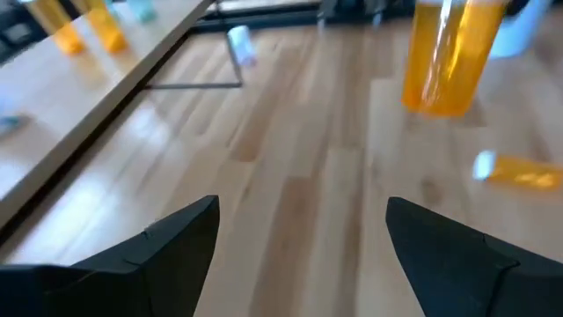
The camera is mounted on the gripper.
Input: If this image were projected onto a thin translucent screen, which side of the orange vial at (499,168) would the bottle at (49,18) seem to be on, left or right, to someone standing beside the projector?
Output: Left
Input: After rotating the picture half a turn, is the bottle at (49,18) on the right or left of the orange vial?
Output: Right
